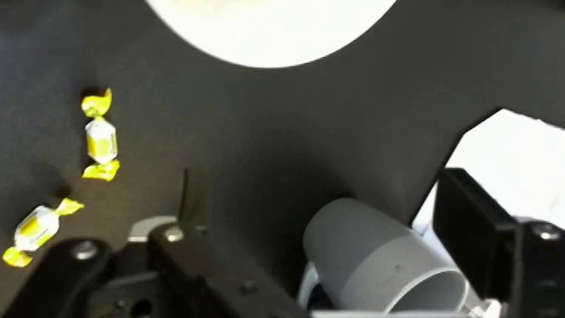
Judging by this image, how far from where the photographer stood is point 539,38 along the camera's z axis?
495 mm

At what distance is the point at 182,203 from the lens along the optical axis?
37.1 cm

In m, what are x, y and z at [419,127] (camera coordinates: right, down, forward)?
(0.113, -0.027, 0.469)

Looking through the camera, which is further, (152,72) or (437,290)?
(437,290)

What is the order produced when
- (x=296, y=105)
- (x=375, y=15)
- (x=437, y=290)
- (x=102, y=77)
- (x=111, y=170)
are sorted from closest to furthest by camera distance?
(x=375, y=15) → (x=102, y=77) → (x=111, y=170) → (x=296, y=105) → (x=437, y=290)

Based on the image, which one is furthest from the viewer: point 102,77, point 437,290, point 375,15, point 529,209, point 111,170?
point 529,209

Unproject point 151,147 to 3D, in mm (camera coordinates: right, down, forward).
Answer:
(-83, -7, 337)

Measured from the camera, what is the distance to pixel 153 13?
0.29 meters

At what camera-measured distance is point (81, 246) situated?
109mm

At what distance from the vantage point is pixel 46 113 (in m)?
0.29

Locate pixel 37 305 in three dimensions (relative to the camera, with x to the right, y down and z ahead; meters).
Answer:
(-0.043, 0.026, 0.093)

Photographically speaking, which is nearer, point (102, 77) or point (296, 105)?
point (102, 77)

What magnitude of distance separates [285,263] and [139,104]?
21.1cm

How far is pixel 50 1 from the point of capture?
0.26 meters

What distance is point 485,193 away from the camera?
150 millimetres

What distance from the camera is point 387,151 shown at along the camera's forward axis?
464 mm

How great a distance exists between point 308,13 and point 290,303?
0.21m

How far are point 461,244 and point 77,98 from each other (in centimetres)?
22.2

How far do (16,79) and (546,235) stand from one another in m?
0.25

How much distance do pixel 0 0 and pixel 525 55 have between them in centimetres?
42.7

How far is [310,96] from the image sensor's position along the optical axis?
38.6cm

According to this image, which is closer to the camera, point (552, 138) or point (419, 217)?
point (552, 138)

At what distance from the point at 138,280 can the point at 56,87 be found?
0.20 m
